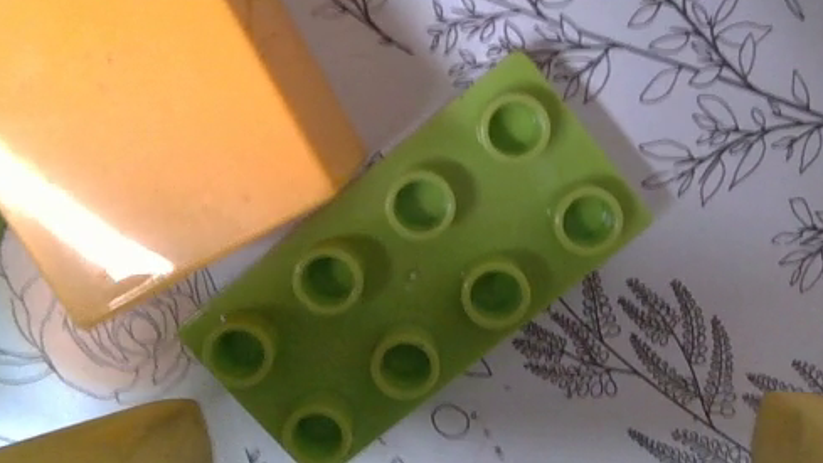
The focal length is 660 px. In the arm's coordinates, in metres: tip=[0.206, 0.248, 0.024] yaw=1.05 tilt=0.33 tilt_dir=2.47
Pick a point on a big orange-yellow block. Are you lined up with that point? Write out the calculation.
Big orange-yellow block: pixel (135, 127)
Where the gripper would land: (477, 387)
Error right in the image ≈ -0.036 m
Error up in the image ≈ 0.044 m
Image right, in the arm's axes = (cos(yaw), sin(yaw)) = (cos(1.05), sin(1.05)) = (0.498, 0.867)
Image up, in the arm's axes = (-sin(yaw), cos(yaw)) = (-0.867, 0.498)
Move = error right × image right + error up × image up = -0.036 × (0.498, 0.867) + 0.044 × (-0.867, 0.498) = (-0.056, -0.009) m
New position = tip + move = (0.206, 0.248) + (-0.056, -0.009) = (0.150, 0.239) m
Length of the move = √((-0.056)² + (-0.009)²) = 0.057 m
Lined up (within 0.02 m)? 0.057 ≥ 0.02, so no
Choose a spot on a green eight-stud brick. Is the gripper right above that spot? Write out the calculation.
Green eight-stud brick: pixel (421, 287)
Where the gripper would land: (477, 387)
Error right in the image ≈ -0.008 m
Error up in the image ≈ 0.020 m
Image right, in the arm's axes = (cos(yaw), sin(yaw)) = (cos(1.05), sin(1.05)) = (0.498, 0.867)
Image up, in the arm's axes = (-sin(yaw), cos(yaw)) = (-0.867, 0.498)
Move = error right × image right + error up × image up = -0.008 × (0.498, 0.867) + 0.020 × (-0.867, 0.498) = (-0.021, 0.003) m
New position = tip + move = (0.206, 0.248) + (-0.021, 0.003) = (0.185, 0.251) m
Length of the move = √((-0.021)² + 0.003²) = 0.021 m
Lined up (within 0.02 m)? 0.021 ≥ 0.02, so no
